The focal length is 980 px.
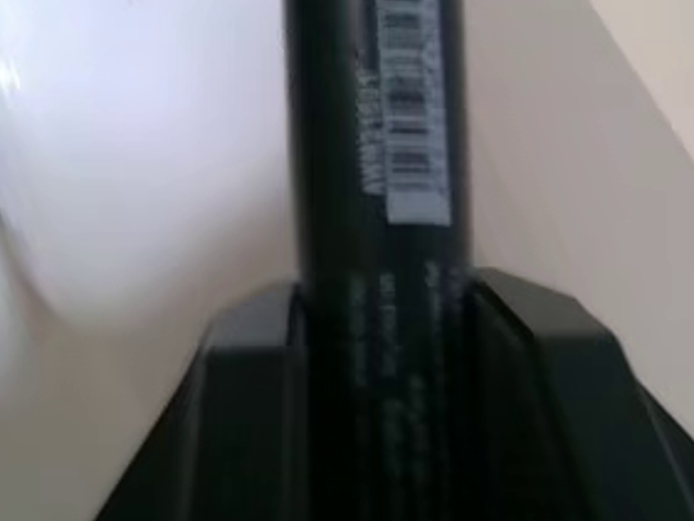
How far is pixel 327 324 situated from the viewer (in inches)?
3.39

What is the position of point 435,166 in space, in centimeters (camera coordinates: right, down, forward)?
(0.8, -0.8, 8.8)

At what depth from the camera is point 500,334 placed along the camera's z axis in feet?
0.26

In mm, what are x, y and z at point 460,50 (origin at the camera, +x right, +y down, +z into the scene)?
(11, -20, 92)

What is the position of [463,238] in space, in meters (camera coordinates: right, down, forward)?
(0.010, -0.002, 0.088)

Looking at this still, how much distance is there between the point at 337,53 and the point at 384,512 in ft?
0.13

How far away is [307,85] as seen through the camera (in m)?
0.09

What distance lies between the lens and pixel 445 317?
3.36 inches

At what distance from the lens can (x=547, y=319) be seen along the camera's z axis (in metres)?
0.08

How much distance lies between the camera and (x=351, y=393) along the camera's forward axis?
0.275ft

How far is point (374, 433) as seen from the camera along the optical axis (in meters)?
0.08

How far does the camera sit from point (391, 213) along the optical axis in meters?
0.09

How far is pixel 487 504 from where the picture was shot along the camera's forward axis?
83 mm
